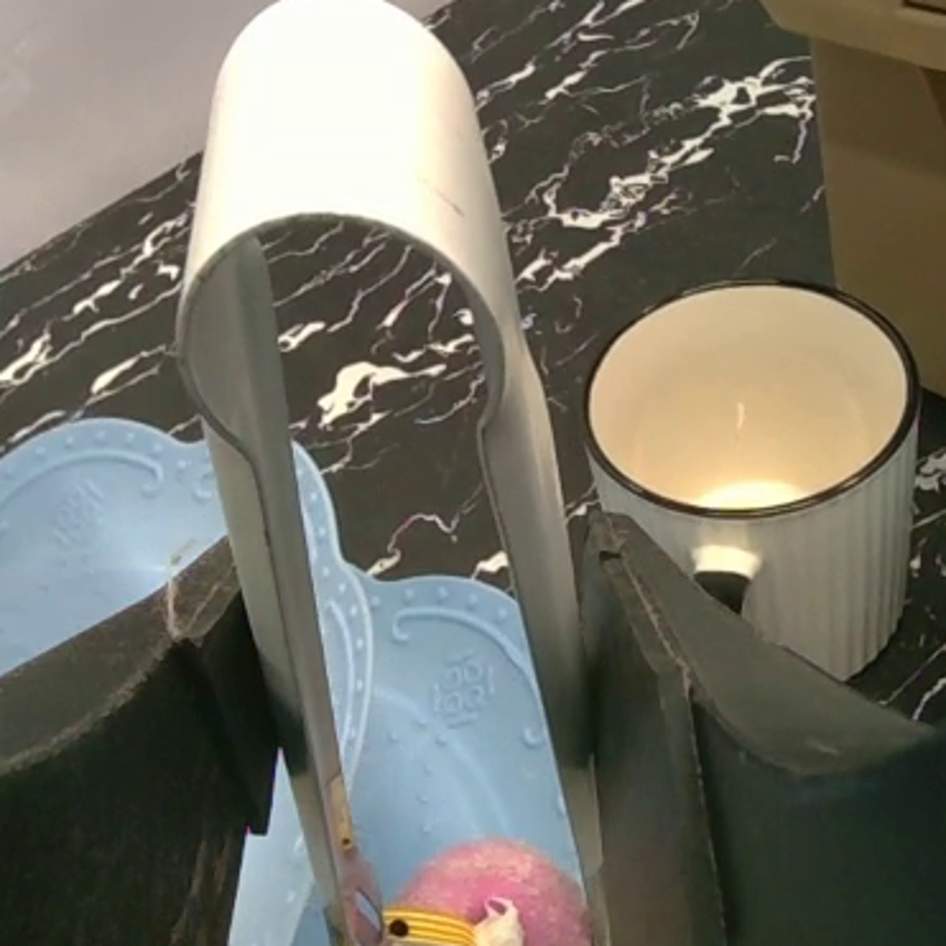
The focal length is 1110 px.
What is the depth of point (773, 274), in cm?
46.9
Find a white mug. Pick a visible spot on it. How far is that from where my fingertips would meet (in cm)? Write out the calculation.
Where the fingertips would meet: at (437, 534), depth ~ 14.9 cm
White mug: at (753, 393), depth ~ 29.5 cm
Ahead = object depth - fingertip depth = 29.5 - 14.9 = 14.6 cm
Right of the fingertips ~ 7.6 cm
Down from the fingertips ~ -2.0 cm
Distance = sqrt(ahead**2 + right**2 + down**2) = sqrt(14.6**2 + 7.6**2 + (-2.0)**2) = 16.6 cm
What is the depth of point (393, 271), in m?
0.53
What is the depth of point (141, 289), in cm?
57.3
